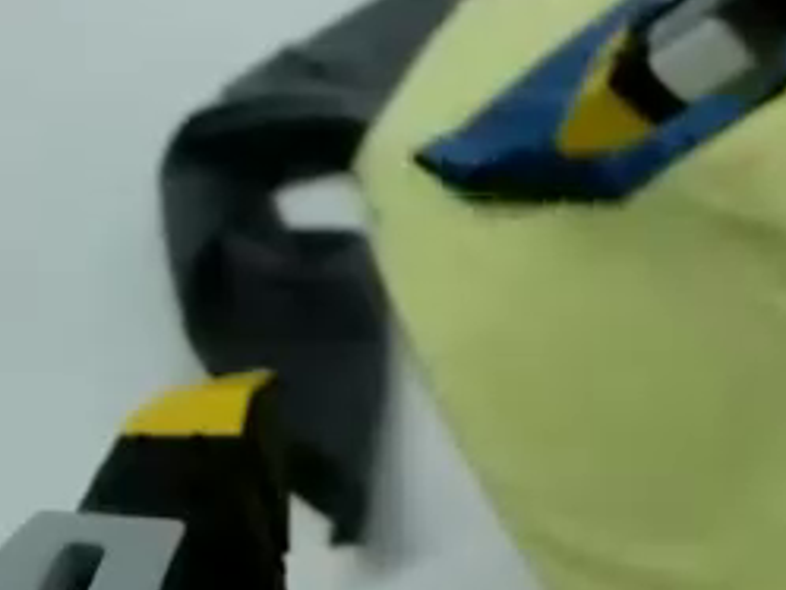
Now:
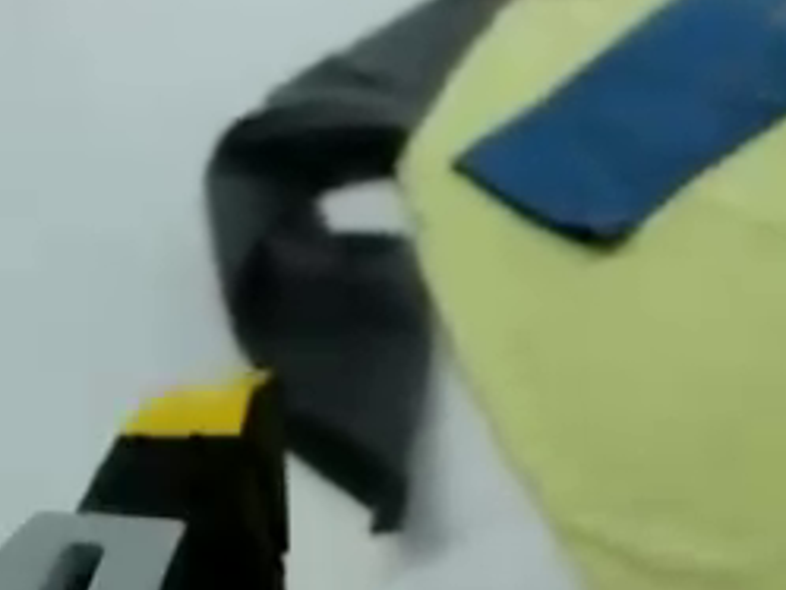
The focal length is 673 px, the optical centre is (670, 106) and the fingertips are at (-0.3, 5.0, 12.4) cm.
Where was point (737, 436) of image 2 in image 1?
[707, 441]
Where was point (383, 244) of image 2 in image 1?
[340, 241]
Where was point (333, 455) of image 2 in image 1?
[292, 461]
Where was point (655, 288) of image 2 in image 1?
[620, 286]
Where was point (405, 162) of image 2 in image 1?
[363, 156]
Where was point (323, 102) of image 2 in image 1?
[281, 95]
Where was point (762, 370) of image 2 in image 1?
[732, 372]
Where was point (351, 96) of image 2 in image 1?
[310, 88]
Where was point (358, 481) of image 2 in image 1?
[316, 488]
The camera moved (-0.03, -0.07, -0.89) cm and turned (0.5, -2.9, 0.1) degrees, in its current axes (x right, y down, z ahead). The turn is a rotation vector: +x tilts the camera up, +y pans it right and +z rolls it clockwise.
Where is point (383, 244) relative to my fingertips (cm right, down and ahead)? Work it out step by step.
Same point in image 1: (340, 241)
Lens distortion: too large to triangulate
Estimated depth ≈ 25.2 cm
Right of the camera ≈ -11.7 cm
Down from the camera ≈ 5.6 cm
Offset = (right, down, depth) - fingertips = (-11.7, 5.6, 25.2) - (-0.3, 5.0, 12.4) = (-11.4, 0.6, 12.8) cm
Between the fingers? no
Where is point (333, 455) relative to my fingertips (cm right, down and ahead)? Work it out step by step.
Same point in image 1: (292, 461)
Lens distortion: too large to triangulate
Estimated depth ≈ 17.8 cm
Right of the camera ≈ -11.0 cm
Down from the camera ≈ 11.5 cm
Offset = (right, down, depth) - fingertips = (-11.0, 11.5, 17.8) - (-0.3, 5.0, 12.4) = (-10.7, 6.5, 5.4) cm
Between the fingers? no
